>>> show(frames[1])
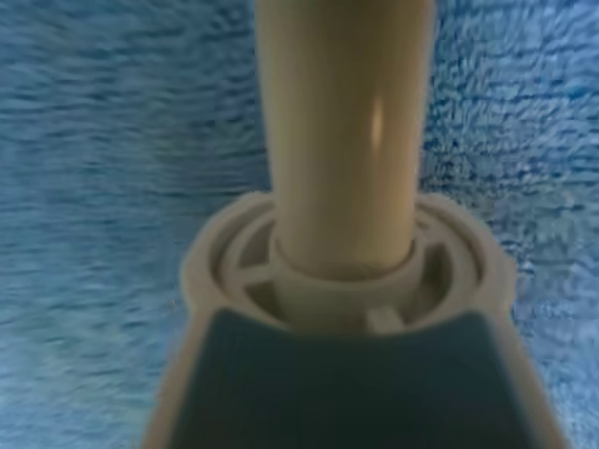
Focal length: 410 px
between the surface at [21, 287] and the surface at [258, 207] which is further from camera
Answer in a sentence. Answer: Between the surface at [21, 287] and the surface at [258, 207], the one lying at greater depth is the surface at [21, 287].
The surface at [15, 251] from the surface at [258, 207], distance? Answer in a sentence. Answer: The surface at [15, 251] and the surface at [258, 207] are 7.5 cm apart.
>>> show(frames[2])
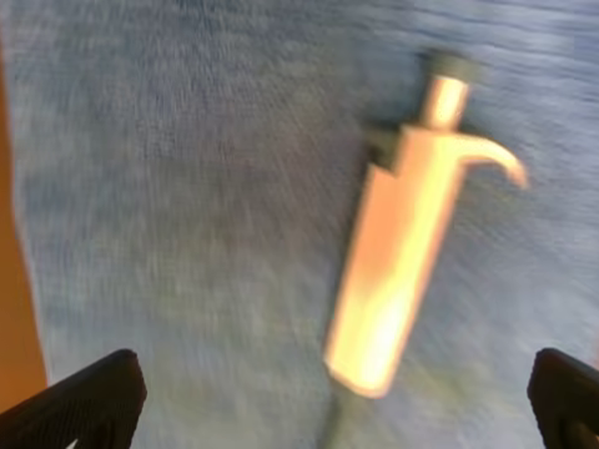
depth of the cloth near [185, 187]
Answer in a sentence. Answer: Along the camera's viewing axis, the cloth near [185, 187] is 18.3 cm out.
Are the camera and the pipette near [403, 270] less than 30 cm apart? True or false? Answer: true
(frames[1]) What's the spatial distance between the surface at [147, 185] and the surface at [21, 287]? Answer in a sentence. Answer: A straight line from the surface at [147, 185] to the surface at [21, 287] would be 6.0 cm long.
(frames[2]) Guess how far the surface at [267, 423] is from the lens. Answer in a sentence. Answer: Judging by eye, the surface at [267, 423] is 22.6 cm from the camera.
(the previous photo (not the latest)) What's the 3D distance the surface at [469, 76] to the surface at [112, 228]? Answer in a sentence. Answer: The distance from the surface at [469, 76] to the surface at [112, 228] is 8.7 cm.
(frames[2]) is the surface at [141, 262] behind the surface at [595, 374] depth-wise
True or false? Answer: true
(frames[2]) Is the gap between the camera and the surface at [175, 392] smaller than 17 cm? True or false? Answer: false
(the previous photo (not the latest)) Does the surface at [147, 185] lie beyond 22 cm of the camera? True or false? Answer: false
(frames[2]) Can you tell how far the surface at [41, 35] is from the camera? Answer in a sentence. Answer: The estimated depth of the surface at [41, 35] from the camera is 16.8 cm.
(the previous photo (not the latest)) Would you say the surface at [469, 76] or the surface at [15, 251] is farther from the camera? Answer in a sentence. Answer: In terms of distance to the camera, between the surface at [469, 76] and the surface at [15, 251] the larger belongs to the surface at [15, 251].
